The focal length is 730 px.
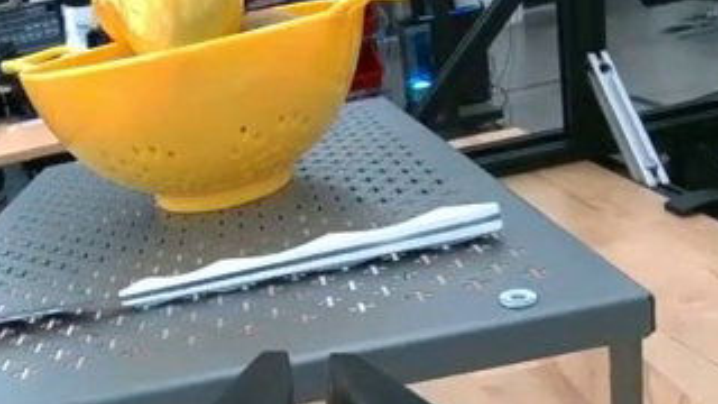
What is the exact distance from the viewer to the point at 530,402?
15.98 inches

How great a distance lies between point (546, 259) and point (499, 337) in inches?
1.51

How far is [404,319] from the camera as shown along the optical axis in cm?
18.9

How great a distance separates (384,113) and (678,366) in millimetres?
216

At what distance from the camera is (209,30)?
0.858ft

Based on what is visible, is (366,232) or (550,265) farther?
(366,232)

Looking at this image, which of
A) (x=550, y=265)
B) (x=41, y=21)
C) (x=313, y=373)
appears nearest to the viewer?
(x=313, y=373)

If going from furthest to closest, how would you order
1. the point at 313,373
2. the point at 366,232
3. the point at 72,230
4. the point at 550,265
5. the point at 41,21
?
the point at 41,21 > the point at 72,230 > the point at 366,232 > the point at 550,265 > the point at 313,373

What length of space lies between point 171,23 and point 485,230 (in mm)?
128

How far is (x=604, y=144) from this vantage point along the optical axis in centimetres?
78.9

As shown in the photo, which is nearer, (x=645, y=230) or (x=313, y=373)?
(x=313, y=373)

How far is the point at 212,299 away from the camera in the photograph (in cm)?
21.6

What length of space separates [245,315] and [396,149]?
0.550 feet

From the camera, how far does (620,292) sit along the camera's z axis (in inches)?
7.40

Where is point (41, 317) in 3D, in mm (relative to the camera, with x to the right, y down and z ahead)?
(-102, 37, 220)

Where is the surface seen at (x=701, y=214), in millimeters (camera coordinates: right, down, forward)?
(267, 12, 623)

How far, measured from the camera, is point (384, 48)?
415.0cm

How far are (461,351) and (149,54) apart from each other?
14.4cm

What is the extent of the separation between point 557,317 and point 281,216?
129 millimetres

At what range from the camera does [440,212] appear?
9.44 inches

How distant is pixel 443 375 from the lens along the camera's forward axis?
7.15 inches

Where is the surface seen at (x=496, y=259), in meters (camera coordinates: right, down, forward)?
(0.038, 0.017, 0.216)

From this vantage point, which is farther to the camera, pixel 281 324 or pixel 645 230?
pixel 645 230
